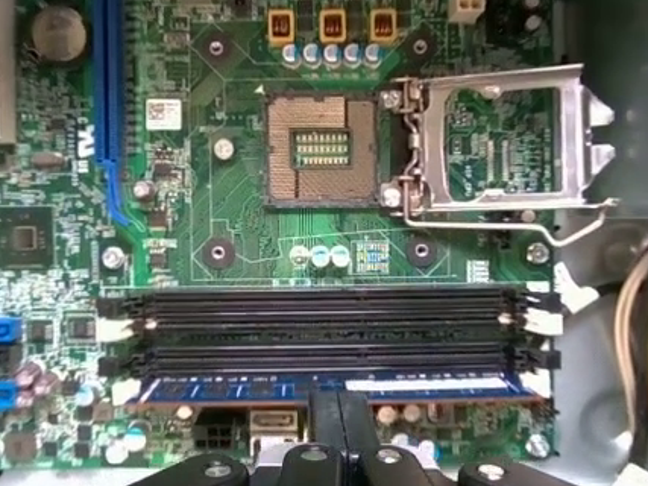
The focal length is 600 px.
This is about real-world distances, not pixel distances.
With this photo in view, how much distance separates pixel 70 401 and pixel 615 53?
227 mm

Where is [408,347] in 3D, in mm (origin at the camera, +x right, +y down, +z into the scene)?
(31, 38, 222)

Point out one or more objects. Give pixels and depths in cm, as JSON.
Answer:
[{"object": "open CPU socket", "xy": [322, 148], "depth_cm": 22.1}, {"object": "ram", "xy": [234, 389], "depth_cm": 20.8}]

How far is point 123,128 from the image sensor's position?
21.4 centimetres

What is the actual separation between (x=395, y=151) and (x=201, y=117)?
73mm

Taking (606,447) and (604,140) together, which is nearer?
(604,140)

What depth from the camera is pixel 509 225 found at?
21.2cm

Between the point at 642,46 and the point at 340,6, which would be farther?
the point at 340,6

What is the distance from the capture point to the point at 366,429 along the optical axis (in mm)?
141

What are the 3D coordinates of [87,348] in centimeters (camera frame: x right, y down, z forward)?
(-8.9, 3.9, 22.1)

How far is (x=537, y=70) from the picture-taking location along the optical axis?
7.94 inches

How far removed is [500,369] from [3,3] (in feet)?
0.73

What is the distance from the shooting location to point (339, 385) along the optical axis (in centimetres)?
21.1

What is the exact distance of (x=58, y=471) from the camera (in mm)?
233

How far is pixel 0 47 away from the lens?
8.00 inches

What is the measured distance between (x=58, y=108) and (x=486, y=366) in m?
0.18

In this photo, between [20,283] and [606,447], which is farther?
[606,447]

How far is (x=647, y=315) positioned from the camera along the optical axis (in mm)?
230
